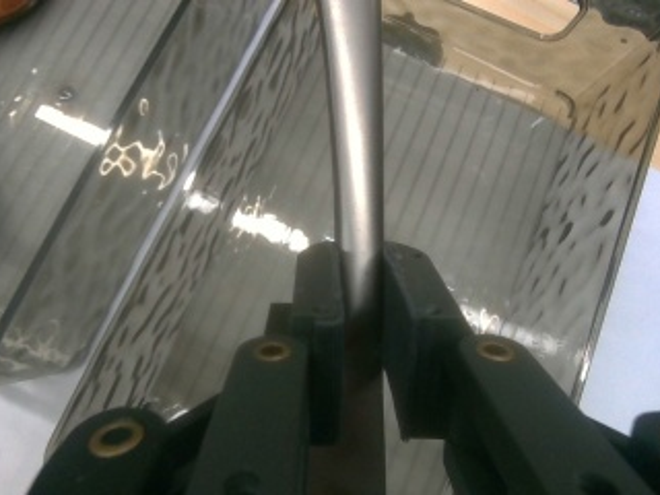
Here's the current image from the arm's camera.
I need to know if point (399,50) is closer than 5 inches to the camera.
No.

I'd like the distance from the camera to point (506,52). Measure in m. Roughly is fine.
0.24 meters.

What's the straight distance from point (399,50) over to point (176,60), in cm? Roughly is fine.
13 centimeters.

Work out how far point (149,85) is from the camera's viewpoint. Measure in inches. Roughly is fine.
7 inches.

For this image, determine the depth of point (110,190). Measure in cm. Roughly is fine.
17 centimeters.

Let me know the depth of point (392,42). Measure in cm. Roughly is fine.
25 centimeters.

